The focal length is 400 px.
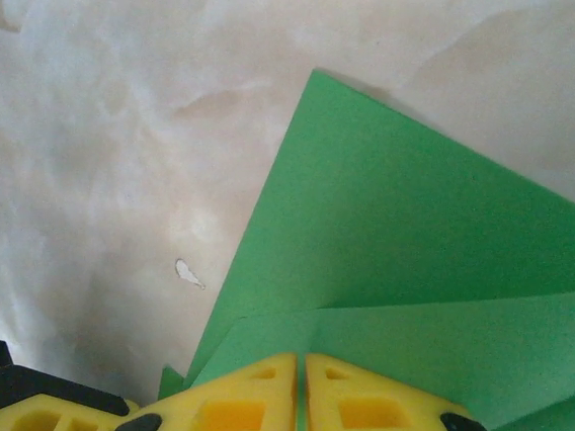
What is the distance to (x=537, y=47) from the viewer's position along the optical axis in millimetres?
63

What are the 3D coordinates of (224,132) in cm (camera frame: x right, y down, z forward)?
(-1.6, -2.1, 10.0)

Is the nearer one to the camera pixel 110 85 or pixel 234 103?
pixel 234 103

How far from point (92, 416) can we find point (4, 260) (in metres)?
0.096

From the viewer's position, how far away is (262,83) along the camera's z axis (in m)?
0.091

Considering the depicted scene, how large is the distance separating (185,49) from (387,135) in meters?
0.059

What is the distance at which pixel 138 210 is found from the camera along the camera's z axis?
12.2 cm

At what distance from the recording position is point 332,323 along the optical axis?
82mm

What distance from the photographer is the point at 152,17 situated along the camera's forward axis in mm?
106

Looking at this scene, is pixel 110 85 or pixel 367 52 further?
pixel 110 85

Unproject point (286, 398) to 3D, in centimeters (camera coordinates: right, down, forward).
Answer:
(0.0, 3.2, 6.9)

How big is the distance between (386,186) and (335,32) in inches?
1.31

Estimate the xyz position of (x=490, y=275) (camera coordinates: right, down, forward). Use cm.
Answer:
(3.4, 1.0, 6.5)

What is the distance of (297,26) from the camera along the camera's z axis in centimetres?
8.5

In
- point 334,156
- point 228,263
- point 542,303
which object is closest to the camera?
point 542,303

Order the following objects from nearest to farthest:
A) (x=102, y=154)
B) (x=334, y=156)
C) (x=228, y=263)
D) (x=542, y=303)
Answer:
(x=542, y=303) < (x=334, y=156) < (x=228, y=263) < (x=102, y=154)

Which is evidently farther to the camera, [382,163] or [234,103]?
[234,103]

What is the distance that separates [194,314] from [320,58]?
78mm

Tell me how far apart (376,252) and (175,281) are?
6.7 centimetres

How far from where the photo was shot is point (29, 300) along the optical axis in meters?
0.171

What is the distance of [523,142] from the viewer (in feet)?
0.215

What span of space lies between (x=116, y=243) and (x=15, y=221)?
2.60 inches

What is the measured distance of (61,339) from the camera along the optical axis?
161 mm
